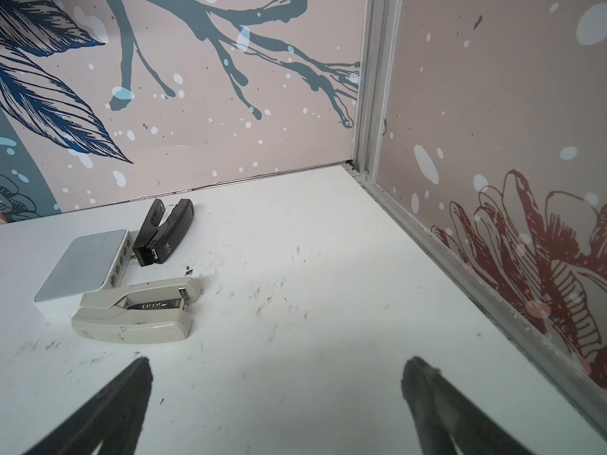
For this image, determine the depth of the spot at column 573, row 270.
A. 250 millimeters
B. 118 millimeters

A.

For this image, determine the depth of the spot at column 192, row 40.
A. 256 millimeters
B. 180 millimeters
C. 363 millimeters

C.

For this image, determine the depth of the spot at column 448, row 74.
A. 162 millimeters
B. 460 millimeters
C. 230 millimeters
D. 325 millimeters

D.

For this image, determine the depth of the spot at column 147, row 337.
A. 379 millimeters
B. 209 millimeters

B.

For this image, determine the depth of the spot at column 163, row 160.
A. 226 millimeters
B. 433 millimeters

B.

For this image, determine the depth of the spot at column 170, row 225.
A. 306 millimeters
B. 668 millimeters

A.

